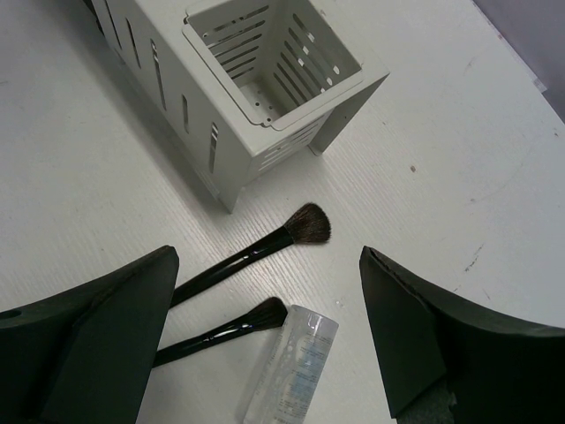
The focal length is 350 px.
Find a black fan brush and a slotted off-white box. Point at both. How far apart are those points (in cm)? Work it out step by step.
Black fan brush: pixel (267, 315), depth: about 28.0 cm
Slotted off-white box: pixel (253, 79), depth: about 30.4 cm
Difference in the image plane: about 20.1 cm
Depth difference = 30.4 - 28.0 = 2.4 cm
Distance = sqrt(difference in the image plane^2 + depth difference^2) = sqrt(20.1^2 + 2.4^2) = 20.2 cm
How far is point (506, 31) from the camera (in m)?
0.433
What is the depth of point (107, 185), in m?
0.284
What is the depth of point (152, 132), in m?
0.302
